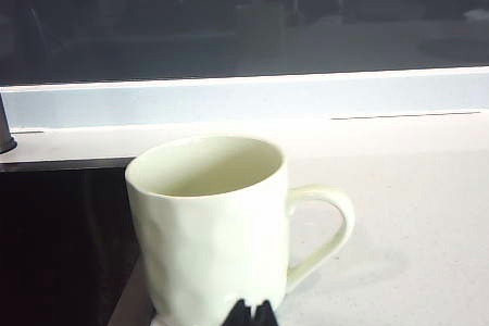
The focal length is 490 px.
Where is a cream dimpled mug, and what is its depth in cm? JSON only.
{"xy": [209, 234], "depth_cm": 25.8}
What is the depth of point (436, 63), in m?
0.633
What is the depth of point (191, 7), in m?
0.597
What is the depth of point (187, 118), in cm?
62.2
